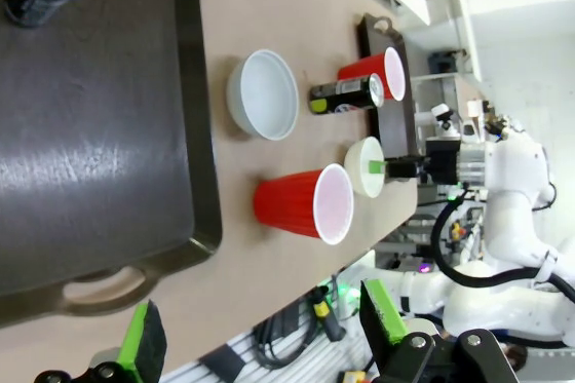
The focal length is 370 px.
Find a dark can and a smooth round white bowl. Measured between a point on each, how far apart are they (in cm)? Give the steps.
Dark can: pixel (361, 92), depth ≈ 52.0 cm
Smooth round white bowl: pixel (366, 151), depth ≈ 67.0 cm
Offset in the image plane ≈ 10.2 cm
Depth offset = 67.0 − 52.0 = 15.0 cm
Straight-line distance = √(offset in the image plane² + depth offset²) = √(10.2² + 15.0²) = 18.1 cm
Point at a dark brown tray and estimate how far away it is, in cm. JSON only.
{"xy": [72, 159], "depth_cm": 31.5}
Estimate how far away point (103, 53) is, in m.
0.341
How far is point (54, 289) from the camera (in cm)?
28.9
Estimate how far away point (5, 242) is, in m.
0.262
